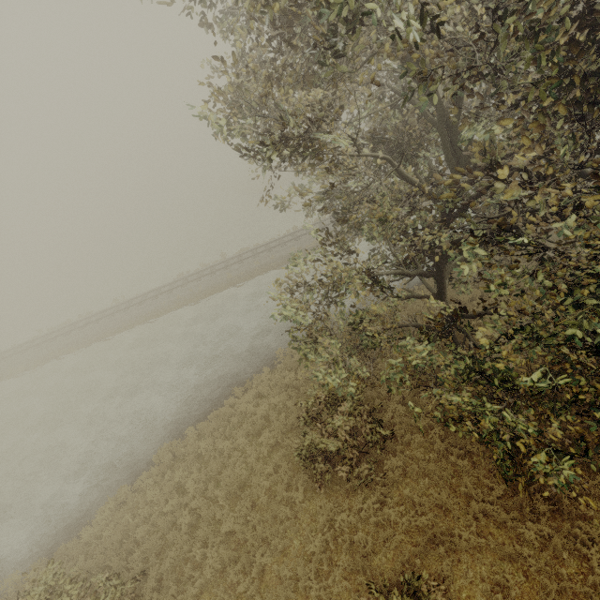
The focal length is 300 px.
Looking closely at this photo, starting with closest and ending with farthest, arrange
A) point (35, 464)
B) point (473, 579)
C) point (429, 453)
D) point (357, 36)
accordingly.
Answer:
point (357, 36)
point (473, 579)
point (429, 453)
point (35, 464)

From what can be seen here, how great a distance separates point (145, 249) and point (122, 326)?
93.6ft

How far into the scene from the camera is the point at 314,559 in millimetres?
8336

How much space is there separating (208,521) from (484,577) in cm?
832

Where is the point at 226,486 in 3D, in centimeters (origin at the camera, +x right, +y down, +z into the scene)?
(-266, 672, 1084)

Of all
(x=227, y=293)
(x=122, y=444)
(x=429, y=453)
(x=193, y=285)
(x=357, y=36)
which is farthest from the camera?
(x=193, y=285)

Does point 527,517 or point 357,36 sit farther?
point 527,517

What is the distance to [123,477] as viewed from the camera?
13227 mm

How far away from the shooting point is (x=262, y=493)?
34.3 ft

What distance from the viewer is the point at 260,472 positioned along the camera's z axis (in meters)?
11.1

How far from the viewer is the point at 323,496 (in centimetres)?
988

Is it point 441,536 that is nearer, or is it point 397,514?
point 441,536

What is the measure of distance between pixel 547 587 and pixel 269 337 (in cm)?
1435

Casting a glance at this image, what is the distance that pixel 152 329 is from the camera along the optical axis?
24641 millimetres

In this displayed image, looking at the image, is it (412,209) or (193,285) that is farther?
(193,285)

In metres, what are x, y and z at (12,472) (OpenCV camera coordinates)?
(-15.40, 9.27, 16.08)

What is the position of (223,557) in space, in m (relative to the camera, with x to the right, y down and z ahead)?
(-2.31, 7.77, 9.05)

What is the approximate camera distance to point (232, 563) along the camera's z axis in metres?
9.17

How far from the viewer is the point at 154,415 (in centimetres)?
1594

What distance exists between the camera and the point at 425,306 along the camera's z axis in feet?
49.9
